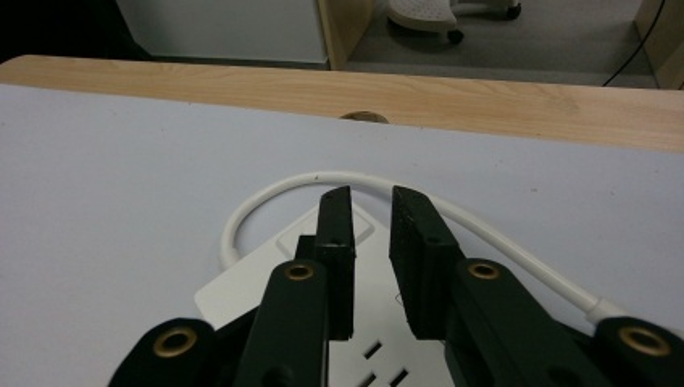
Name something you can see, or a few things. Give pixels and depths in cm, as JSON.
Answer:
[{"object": "power strip", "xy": [368, 303], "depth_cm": 13.6}]

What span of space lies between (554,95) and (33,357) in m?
0.369

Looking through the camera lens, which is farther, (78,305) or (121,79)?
(121,79)

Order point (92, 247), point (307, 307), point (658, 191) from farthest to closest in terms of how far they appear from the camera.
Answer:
point (92, 247) → point (658, 191) → point (307, 307)

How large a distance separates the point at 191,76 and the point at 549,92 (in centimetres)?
35.3

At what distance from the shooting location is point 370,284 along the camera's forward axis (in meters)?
0.142

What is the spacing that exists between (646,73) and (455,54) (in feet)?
2.219

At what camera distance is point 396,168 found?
0.219 metres

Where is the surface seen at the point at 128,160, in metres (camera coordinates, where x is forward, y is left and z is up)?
(0.264, 0.161, 0.025)

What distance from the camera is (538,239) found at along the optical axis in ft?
0.565

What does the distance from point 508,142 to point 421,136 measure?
0.177 ft

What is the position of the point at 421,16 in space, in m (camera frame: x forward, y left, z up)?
(1.540, -0.355, 0.778)

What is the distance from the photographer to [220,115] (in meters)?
0.287

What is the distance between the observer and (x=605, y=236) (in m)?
0.168

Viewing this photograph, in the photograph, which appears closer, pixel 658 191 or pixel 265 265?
pixel 265 265

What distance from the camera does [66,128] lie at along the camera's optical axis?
0.310 metres

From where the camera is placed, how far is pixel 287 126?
26.4cm

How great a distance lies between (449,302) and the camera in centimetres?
7.7
